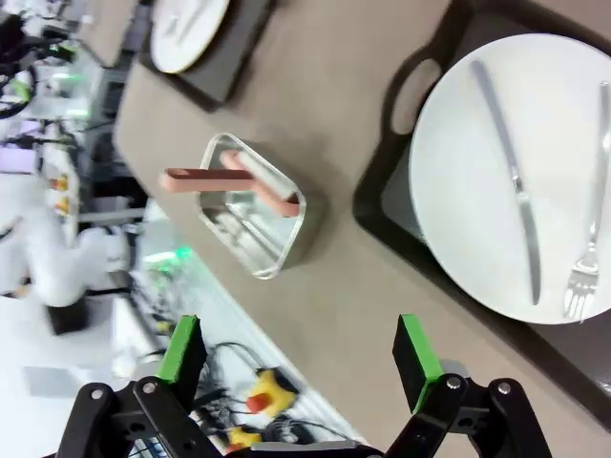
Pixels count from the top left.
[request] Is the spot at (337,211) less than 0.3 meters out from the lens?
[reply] no
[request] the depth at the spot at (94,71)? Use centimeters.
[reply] 140.7 centimeters, roughly.
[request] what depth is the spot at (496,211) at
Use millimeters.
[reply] Depth: 275 millimeters.
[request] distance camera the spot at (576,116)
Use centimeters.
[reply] I'd say 22.0 centimeters.
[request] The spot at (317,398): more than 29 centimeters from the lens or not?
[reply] yes
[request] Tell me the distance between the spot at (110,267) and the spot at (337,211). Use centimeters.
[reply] Close to 64.5 centimeters.
